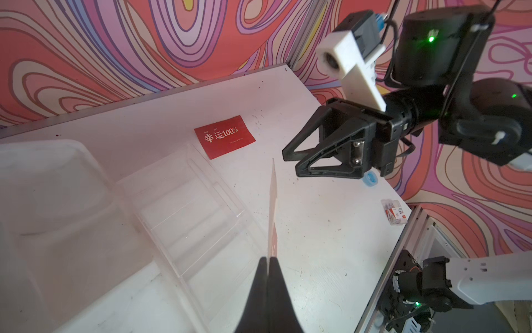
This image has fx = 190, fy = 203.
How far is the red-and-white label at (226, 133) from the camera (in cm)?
55.0
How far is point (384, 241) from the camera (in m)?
0.55
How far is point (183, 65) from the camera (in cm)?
52.0
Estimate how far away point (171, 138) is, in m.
0.46
